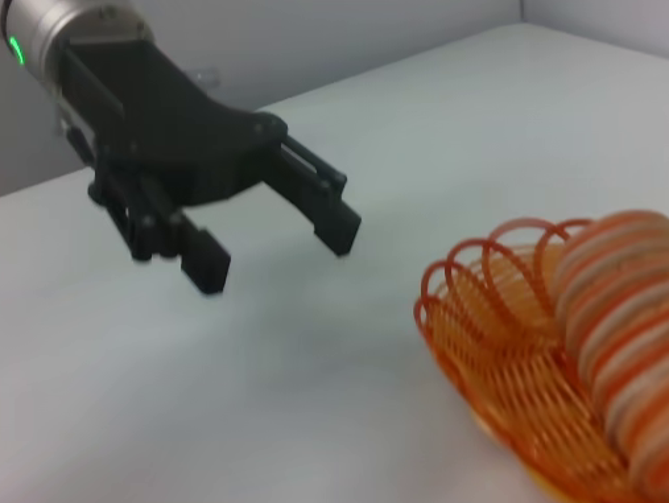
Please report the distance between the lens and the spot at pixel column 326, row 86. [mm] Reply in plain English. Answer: From the viewpoint of this photo, the spot at pixel column 326, row 86 is 868 millimeters away.
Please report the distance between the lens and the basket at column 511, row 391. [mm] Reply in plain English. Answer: From the viewpoint of this photo, the basket at column 511, row 391 is 365 millimeters away.
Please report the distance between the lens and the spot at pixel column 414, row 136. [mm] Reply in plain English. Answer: From the viewpoint of this photo, the spot at pixel column 414, row 136 is 681 millimeters away.
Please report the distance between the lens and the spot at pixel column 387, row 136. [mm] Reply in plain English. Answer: From the viewpoint of this photo, the spot at pixel column 387, row 136 is 696 millimeters away.
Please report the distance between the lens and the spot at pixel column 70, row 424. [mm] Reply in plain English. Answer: From the viewpoint of this photo, the spot at pixel column 70, row 424 is 431 millimeters away.
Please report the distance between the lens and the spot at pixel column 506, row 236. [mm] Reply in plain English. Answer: From the viewpoint of this photo, the spot at pixel column 506, row 236 is 497 millimeters away.
